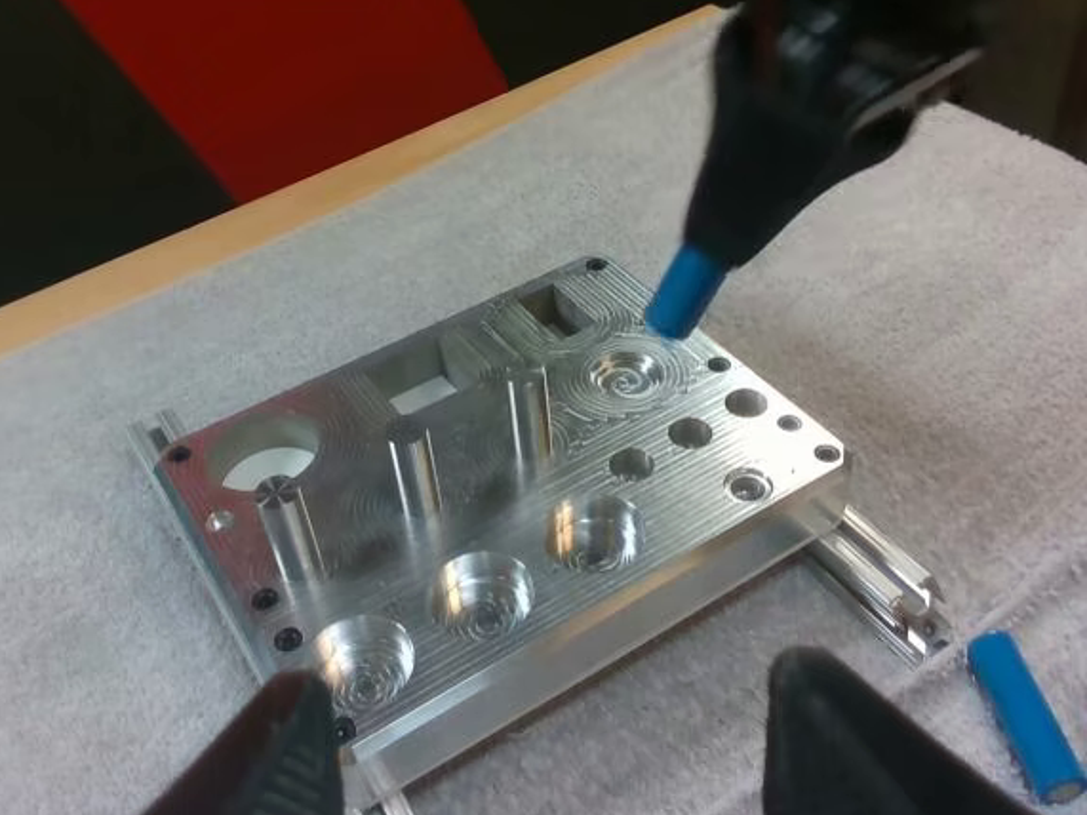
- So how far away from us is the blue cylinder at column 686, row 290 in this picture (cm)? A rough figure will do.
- Around 32 centimeters.
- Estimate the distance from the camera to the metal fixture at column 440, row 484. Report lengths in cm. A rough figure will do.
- Estimated at 48 centimeters.
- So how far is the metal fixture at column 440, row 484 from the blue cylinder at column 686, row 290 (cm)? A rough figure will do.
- roughly 19 centimeters
